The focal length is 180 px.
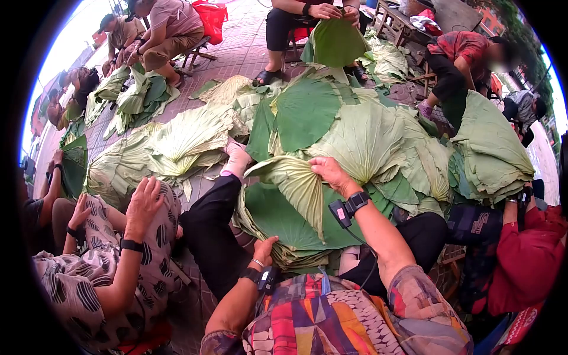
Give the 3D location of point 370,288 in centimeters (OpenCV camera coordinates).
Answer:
(20.3, 31.1, 40.7)

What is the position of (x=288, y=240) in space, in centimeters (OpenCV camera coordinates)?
(-3.0, 20.8, 56.6)

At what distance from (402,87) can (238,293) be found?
1.46 m

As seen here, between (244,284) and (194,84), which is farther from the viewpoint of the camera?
(194,84)

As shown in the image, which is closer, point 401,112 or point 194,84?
point 401,112

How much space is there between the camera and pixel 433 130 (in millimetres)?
857

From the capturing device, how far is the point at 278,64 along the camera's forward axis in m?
0.93

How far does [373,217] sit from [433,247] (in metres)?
0.16

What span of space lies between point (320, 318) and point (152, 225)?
0.45 meters

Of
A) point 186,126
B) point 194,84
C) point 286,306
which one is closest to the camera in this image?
point 286,306

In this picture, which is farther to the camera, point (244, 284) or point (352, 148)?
point (352, 148)

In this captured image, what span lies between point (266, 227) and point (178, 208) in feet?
1.06

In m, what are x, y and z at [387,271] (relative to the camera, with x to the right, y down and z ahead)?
(0.182, 0.192, 0.297)

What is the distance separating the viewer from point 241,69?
3.460 ft

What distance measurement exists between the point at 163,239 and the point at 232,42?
63.04 inches

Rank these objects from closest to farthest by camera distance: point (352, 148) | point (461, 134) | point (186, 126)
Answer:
point (461, 134)
point (352, 148)
point (186, 126)

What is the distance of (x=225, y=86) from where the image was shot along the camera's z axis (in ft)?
3.14

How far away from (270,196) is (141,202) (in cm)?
49.7

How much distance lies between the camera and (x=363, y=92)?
83.5 cm

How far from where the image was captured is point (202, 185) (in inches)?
29.85

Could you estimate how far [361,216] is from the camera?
0.38m

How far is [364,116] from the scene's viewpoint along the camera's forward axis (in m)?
0.71

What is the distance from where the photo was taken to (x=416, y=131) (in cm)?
74.0
